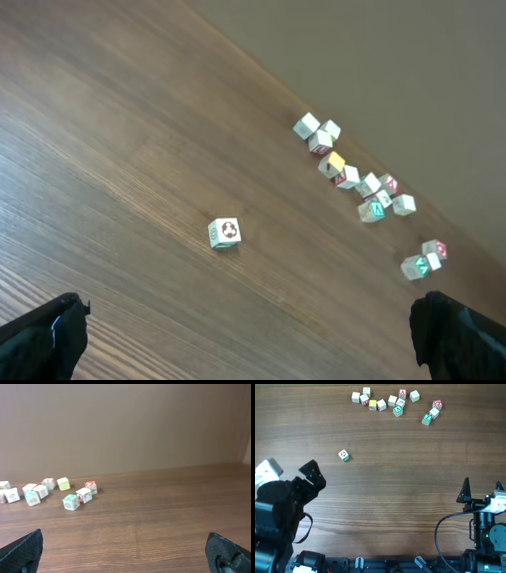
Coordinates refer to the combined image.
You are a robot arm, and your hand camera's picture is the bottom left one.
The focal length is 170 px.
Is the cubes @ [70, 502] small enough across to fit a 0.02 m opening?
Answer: no
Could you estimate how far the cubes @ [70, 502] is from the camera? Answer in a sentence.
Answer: I'd estimate 0.430 m.
